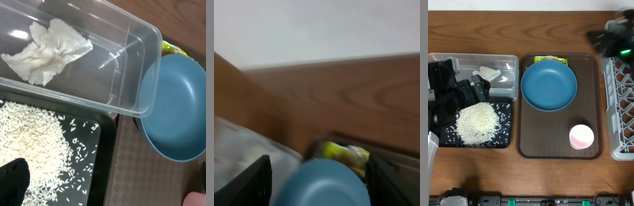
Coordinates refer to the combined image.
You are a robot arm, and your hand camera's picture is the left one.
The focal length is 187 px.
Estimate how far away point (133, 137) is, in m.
0.35
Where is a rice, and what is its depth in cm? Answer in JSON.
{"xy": [11, 142], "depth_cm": 25.7}
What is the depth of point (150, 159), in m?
0.36
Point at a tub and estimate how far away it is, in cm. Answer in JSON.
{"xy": [125, 69], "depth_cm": 33.7}
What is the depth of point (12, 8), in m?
0.27
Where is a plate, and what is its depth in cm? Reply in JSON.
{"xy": [180, 108], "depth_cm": 40.8}
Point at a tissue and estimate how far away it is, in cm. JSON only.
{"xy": [45, 52], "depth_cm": 26.2}
